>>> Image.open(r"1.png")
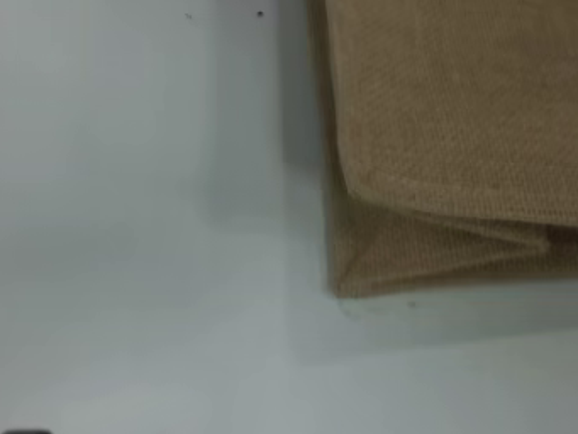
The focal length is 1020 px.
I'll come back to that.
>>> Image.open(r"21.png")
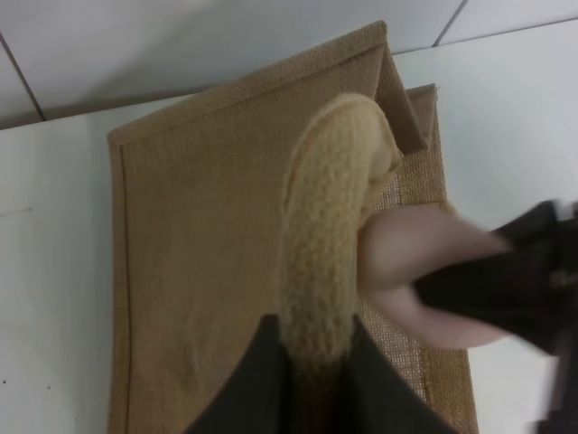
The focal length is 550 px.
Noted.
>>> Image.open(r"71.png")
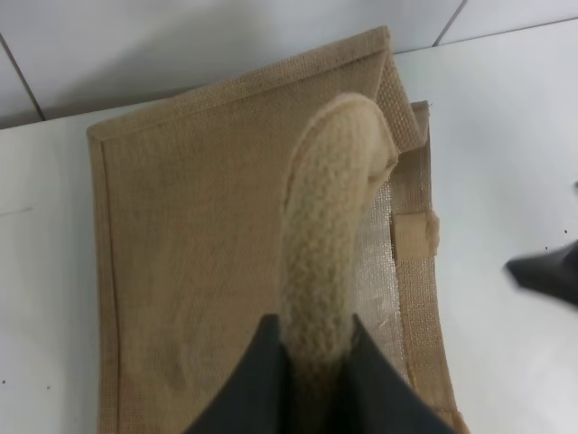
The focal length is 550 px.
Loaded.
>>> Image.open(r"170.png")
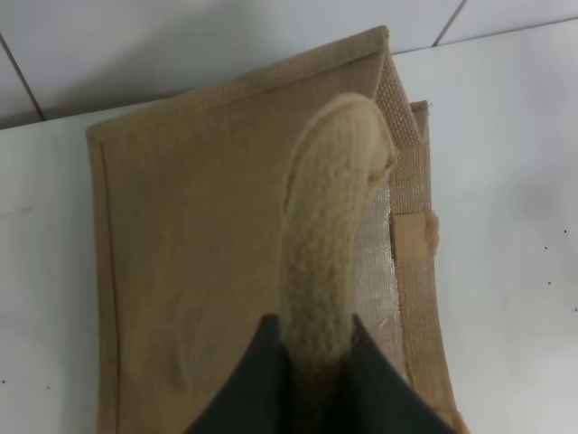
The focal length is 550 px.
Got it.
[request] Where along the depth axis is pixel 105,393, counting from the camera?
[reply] 0.414 metres
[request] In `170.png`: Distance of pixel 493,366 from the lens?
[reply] 0.515 metres
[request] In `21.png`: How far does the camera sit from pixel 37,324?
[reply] 0.429 metres
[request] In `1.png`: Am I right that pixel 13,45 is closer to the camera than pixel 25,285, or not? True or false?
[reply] False
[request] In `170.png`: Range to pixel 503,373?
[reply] 0.517 metres
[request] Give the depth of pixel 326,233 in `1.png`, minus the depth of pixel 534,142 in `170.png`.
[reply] -0.183 metres
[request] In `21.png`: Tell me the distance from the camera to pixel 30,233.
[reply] 0.442 metres
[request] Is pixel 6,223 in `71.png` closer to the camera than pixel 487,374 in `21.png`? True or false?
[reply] True
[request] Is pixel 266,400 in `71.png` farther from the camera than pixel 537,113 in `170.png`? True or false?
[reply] False
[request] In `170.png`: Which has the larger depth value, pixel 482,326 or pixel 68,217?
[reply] Pixel 482,326
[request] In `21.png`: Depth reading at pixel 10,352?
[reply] 0.420 metres
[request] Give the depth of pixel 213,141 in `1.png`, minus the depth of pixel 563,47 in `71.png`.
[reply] -0.194 metres
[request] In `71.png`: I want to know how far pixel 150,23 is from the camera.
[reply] 0.375 metres
